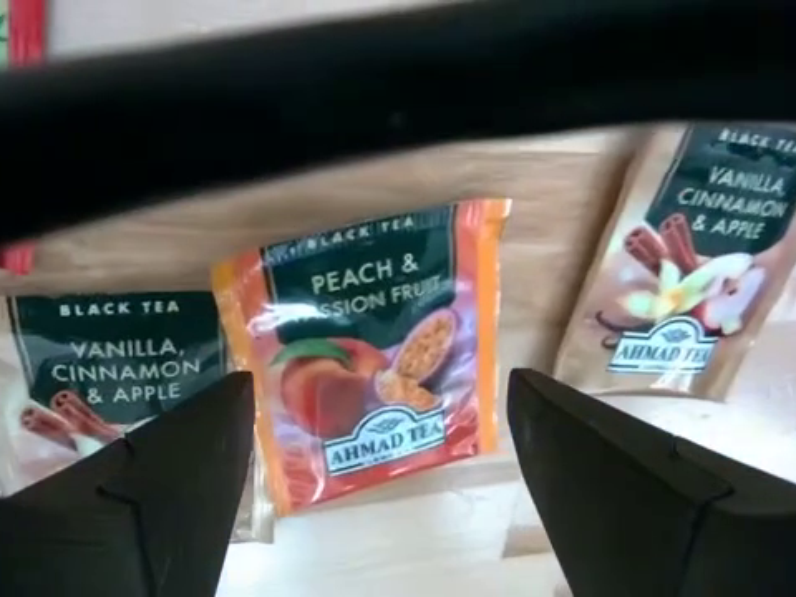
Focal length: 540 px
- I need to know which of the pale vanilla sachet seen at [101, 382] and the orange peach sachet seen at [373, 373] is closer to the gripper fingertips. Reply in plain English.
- Measured against the pale vanilla sachet seen at [101, 382] and the orange peach sachet seen at [373, 373], the gripper tips sit closer to the orange peach sachet.
